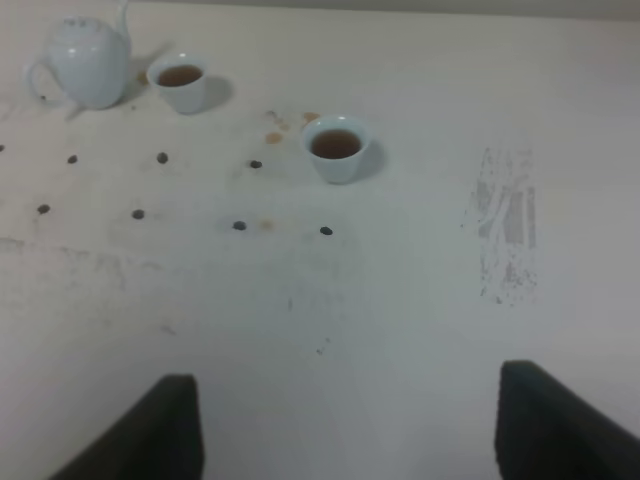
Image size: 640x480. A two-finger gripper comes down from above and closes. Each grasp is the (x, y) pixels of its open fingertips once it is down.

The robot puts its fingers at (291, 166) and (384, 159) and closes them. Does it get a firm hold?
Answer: Yes

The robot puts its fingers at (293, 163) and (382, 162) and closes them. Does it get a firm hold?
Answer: Yes

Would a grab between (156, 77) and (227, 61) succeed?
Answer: No

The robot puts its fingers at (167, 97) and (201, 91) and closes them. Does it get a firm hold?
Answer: No

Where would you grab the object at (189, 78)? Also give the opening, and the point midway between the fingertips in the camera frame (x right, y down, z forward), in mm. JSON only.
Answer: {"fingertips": [[144, 103], [223, 85]], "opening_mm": 79, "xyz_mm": [-137, -146, 607]}

